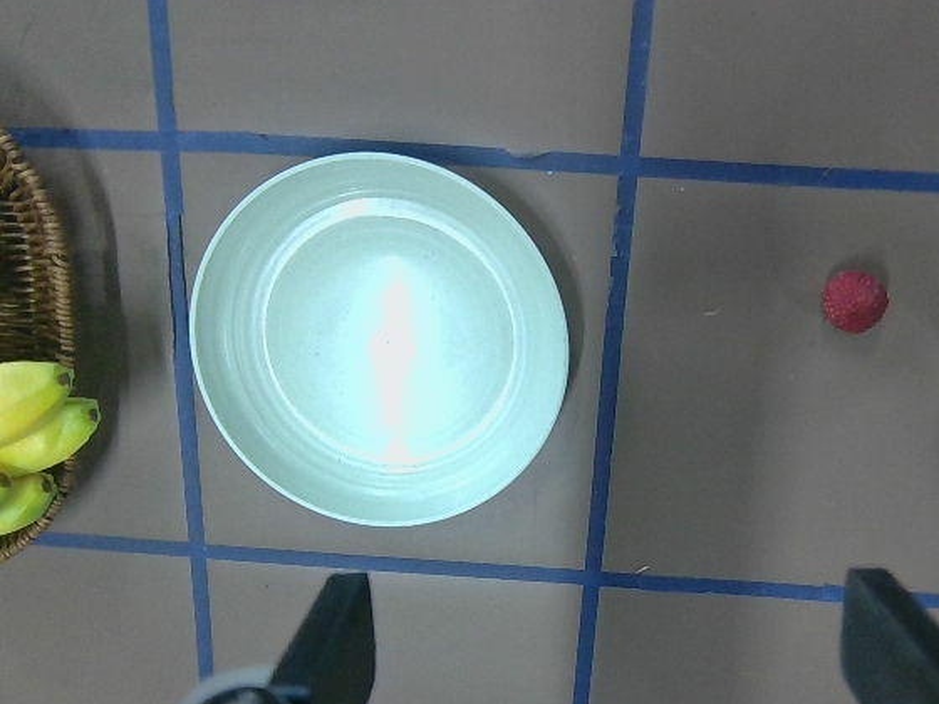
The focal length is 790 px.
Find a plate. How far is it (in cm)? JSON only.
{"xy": [378, 322], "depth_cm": 41.6}
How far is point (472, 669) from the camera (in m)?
0.485
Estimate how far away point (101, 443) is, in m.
0.449
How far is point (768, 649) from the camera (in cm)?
47.5
